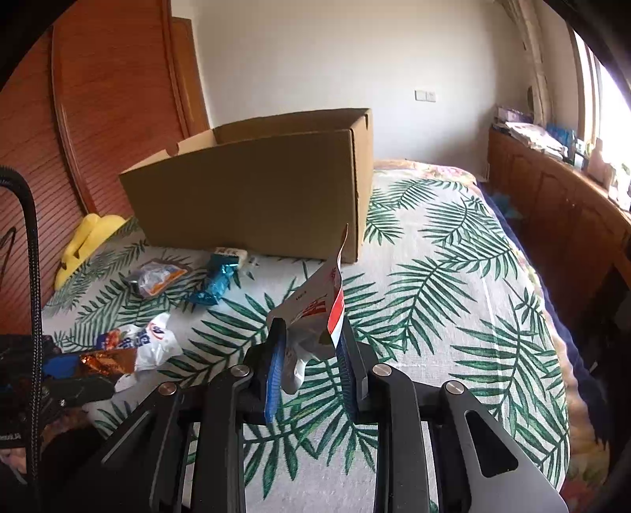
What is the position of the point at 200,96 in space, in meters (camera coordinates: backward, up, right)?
(-1.700, 1.525, -1.004)

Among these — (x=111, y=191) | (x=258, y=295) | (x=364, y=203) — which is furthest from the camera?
(x=111, y=191)

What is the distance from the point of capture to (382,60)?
1.314 meters

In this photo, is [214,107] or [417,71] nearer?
[417,71]

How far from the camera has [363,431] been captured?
0.111 metres

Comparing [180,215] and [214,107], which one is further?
[214,107]

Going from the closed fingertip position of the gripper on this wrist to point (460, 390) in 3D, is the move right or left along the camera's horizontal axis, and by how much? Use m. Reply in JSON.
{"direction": "right", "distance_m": 0.050}

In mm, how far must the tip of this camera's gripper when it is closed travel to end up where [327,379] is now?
42

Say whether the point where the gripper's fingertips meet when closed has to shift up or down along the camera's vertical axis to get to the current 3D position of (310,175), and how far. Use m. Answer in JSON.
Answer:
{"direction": "up", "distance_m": 0.102}

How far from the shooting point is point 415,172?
3.530 ft

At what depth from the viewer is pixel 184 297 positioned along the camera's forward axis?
21.7cm

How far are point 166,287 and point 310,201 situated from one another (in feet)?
0.560

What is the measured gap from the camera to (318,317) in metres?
0.104

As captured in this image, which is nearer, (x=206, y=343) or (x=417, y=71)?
(x=206, y=343)

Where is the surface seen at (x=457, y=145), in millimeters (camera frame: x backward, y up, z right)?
(-1582, 964, 1237)

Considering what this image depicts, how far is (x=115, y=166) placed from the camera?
2.326 ft

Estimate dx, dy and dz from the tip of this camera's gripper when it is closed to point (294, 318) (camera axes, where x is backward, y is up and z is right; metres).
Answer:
(0.015, 0.009, -0.008)

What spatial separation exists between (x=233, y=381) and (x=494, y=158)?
2181 mm

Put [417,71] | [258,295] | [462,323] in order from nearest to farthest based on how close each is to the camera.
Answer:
[462,323], [258,295], [417,71]

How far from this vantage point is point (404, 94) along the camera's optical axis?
4.783 ft

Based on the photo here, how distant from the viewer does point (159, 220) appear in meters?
0.266

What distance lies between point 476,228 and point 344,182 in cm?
19.3

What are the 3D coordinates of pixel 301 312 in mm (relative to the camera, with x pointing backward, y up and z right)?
(-114, -24, -4)

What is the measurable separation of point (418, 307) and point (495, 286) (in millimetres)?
86

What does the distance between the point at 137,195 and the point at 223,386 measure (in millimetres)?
290

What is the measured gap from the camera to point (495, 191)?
1.397m

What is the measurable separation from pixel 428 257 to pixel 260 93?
213.3cm
